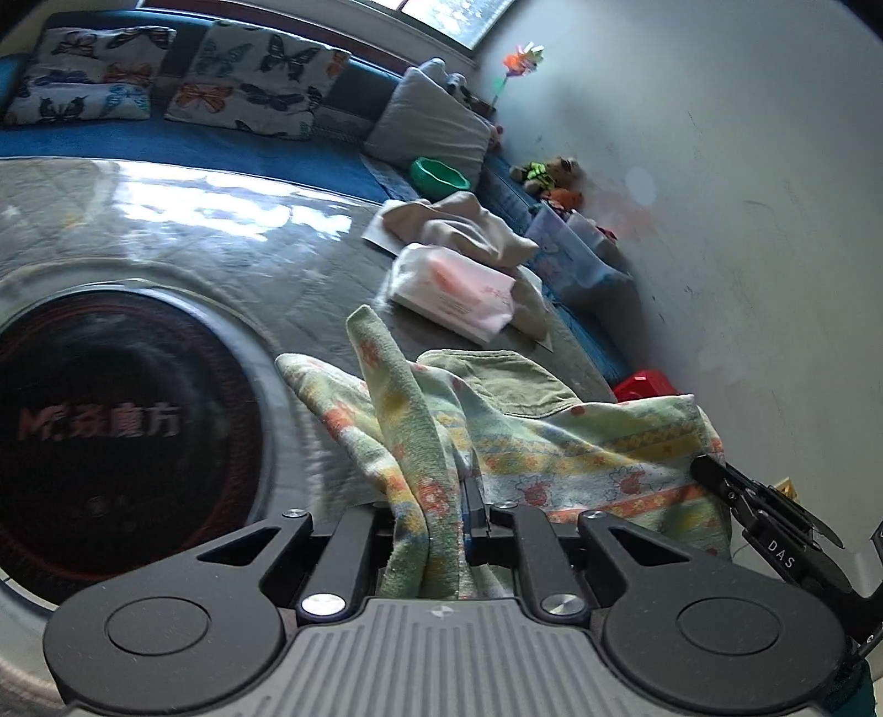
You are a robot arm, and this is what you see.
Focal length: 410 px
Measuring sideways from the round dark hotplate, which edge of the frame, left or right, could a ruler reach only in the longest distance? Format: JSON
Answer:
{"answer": "right"}
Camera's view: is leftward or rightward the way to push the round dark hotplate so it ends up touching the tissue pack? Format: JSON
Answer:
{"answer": "rightward"}
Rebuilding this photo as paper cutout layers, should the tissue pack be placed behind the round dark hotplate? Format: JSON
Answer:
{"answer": "yes"}
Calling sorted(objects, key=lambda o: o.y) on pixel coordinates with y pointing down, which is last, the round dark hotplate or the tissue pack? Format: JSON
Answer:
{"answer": "the round dark hotplate"}
